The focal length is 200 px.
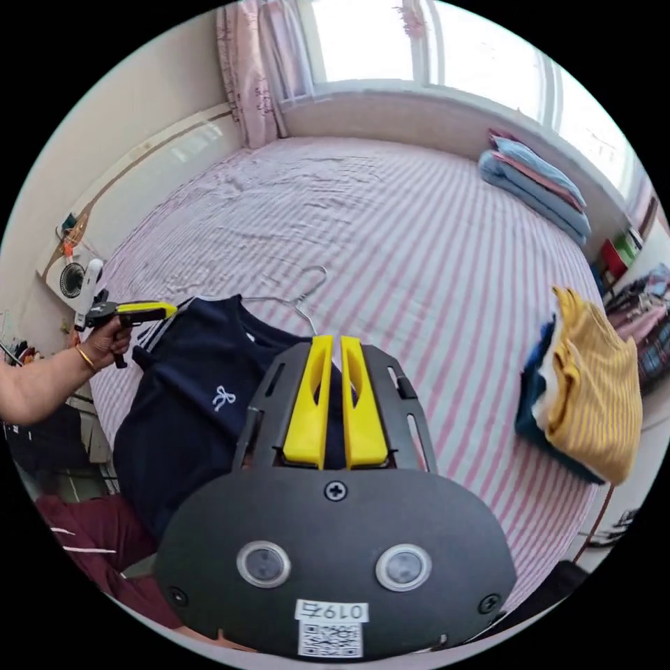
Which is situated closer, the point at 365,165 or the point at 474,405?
the point at 474,405

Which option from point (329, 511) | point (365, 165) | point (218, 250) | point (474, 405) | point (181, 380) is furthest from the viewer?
point (365, 165)

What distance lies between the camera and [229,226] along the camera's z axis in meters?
0.547

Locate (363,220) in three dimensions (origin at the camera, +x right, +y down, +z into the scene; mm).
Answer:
(69, -310, 452)

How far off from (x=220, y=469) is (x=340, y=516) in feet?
1.063

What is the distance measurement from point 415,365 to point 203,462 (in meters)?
0.392

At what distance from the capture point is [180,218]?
68.1cm

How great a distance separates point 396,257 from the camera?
38.5 centimetres

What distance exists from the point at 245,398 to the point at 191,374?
14.3 centimetres

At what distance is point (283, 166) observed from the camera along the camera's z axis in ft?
2.402

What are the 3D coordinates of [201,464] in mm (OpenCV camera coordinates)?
(-232, 213, 247)

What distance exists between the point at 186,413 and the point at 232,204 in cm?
78.0

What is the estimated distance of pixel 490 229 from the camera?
40.8 centimetres

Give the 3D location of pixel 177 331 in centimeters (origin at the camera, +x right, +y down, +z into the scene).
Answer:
(-37.5, -2.0, 37.2)

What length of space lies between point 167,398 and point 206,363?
12.8 cm

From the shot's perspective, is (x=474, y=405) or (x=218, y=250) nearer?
(x=474, y=405)

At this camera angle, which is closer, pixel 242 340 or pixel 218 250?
pixel 242 340

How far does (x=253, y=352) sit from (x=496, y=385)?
0.419 meters

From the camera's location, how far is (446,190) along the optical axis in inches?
19.79

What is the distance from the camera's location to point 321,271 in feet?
1.288

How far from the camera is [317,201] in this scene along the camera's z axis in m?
0.520

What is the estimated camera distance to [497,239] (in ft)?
1.287

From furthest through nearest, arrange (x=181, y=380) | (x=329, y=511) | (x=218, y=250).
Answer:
(x=218, y=250), (x=181, y=380), (x=329, y=511)
